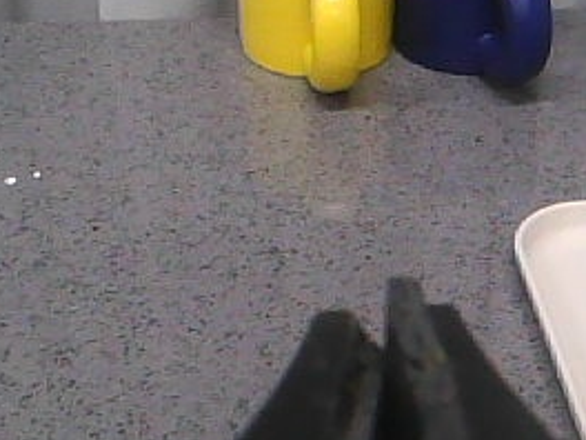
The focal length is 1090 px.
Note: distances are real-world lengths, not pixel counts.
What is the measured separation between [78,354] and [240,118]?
0.186m

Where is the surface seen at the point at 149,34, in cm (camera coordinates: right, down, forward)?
(-8.5, -11.0, 64.8)

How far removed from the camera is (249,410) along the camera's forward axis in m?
0.380

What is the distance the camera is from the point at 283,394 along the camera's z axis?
0.330 ft

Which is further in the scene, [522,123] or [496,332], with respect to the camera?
[522,123]

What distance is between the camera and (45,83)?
23.55 inches

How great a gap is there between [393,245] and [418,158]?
73 mm

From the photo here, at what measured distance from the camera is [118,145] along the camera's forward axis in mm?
537

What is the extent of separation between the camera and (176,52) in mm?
627

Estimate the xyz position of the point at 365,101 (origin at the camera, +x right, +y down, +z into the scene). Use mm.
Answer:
(38, -63, 570)

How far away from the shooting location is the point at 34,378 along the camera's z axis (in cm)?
39.8

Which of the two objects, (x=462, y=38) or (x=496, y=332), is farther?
(x=462, y=38)

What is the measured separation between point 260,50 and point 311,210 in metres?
0.153

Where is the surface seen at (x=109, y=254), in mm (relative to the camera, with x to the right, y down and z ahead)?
(-75, 14, 461)

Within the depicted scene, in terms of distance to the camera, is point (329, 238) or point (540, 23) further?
point (540, 23)

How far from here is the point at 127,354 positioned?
0.407 m

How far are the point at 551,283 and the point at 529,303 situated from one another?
0.015 m

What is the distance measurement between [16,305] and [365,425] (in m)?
0.351

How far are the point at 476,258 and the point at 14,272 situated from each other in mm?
187

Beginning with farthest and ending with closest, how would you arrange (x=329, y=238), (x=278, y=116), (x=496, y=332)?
1. (x=278, y=116)
2. (x=329, y=238)
3. (x=496, y=332)

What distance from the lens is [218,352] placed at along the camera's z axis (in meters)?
0.405

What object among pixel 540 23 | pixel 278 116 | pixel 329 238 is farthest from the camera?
pixel 278 116

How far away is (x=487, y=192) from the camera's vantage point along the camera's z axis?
0.493 meters
